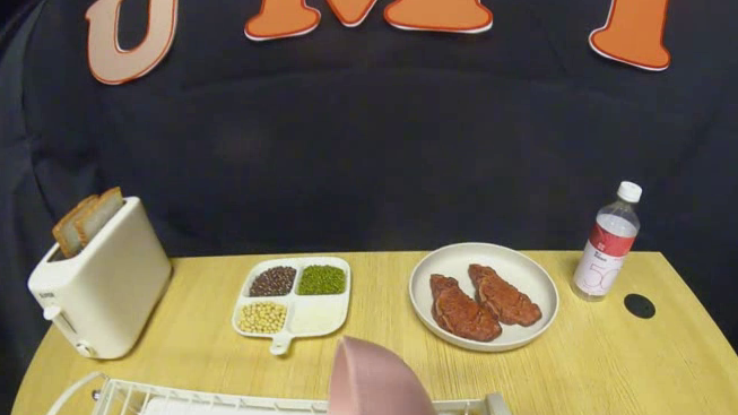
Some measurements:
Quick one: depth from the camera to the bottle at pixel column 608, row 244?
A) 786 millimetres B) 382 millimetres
B
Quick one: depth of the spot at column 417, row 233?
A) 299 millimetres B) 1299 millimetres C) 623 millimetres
C
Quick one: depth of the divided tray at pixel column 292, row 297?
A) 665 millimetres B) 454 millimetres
B
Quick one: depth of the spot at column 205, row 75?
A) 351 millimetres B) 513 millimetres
B
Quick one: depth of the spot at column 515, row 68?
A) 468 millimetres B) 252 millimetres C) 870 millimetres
A
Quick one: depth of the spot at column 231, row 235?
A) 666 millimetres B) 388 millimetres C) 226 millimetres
A
